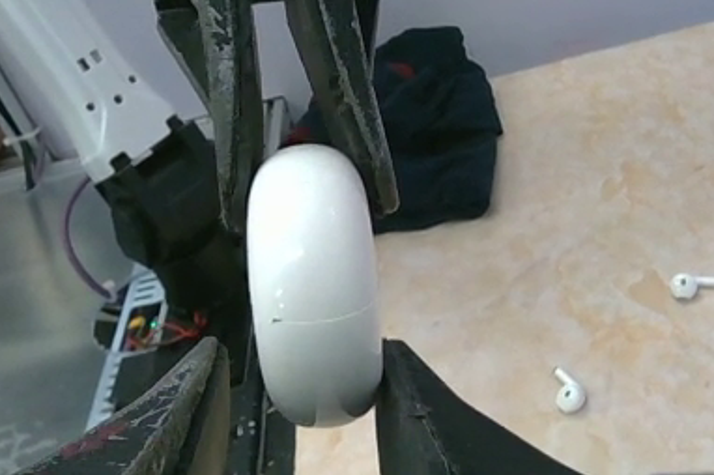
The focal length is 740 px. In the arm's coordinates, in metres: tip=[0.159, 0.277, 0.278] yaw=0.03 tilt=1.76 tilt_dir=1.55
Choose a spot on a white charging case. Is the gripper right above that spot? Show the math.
White charging case: at (311, 242)
Spot straight below the gripper: (306, 352)
Error right in the image ≈ 0.011 m
Error up in the image ≈ -0.018 m (measured in the arm's xy plane; from this camera angle, the point appears above the landing spot)
Image right, in the arm's axes = (cos(yaw), sin(yaw)) = (cos(0.03), sin(0.03)) = (1.000, 0.030)
Image up, in the arm's axes = (-sin(yaw), cos(yaw)) = (-0.030, 1.000)
Move = error right * image right + error up * image up = 0.011 * (1.000, 0.030) + (-0.018) * (-0.030, 1.000) = (0.012, -0.018) m
Goal = tip + move = (0.159, 0.277) + (0.012, -0.018) = (0.171, 0.259) m
Distance to move = sqrt(0.012^2 + (-0.018)^2) = 0.022 m
Lined up (within 0.02 m)? 0.022 >= 0.02, so no
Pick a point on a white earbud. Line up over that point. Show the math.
White earbud: at (572, 397)
Spot straight below the gripper: (306, 352)
Error right in the image ≈ 0.092 m
Error up in the image ≈ 0.174 m (measured in the arm's xy plane; from this camera angle, the point appears below the landing spot)
Image right, in the arm's axes = (cos(yaw), sin(yaw)) = (cos(0.03), sin(0.03)) = (1.000, 0.030)
Image up, in the arm's axes = (-sin(yaw), cos(yaw)) = (-0.030, 1.000)
Move = error right * image right + error up * image up = 0.092 * (1.000, 0.030) + 0.174 * (-0.030, 1.000) = (0.087, 0.177) m
Goal = tip + move = (0.159, 0.277) + (0.087, 0.177) = (0.246, 0.454) m
Distance to move = sqrt(0.087^2 + 0.177^2) = 0.197 m
Lined up before moving (within 0.02 m)? 0.197 >= 0.02, so no
